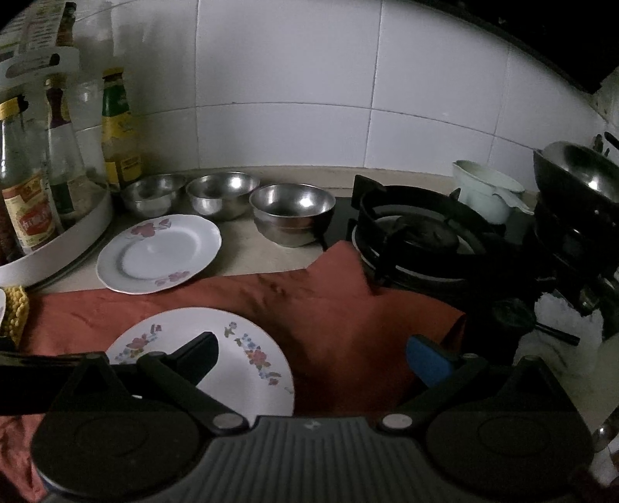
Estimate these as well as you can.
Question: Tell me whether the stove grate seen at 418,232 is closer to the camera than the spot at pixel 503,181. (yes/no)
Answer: Yes

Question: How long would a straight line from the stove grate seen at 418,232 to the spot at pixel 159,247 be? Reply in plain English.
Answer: The vector from the stove grate seen at 418,232 to the spot at pixel 159,247 has a length of 35.8 cm.

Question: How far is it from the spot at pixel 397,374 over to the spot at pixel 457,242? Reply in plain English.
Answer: The segment joining the spot at pixel 397,374 and the spot at pixel 457,242 has a length of 24.3 cm.

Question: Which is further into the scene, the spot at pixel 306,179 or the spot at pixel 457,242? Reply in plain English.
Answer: Ranking the spot at pixel 306,179 and the spot at pixel 457,242 by depth, the farther comes out as the spot at pixel 306,179.

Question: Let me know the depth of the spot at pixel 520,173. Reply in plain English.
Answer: The camera is separated from the spot at pixel 520,173 by 61.3 cm.

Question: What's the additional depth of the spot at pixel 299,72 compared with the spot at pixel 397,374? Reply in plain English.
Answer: Seen from the camera, the spot at pixel 299,72 lies further off than the spot at pixel 397,374 by about 23.0 cm.

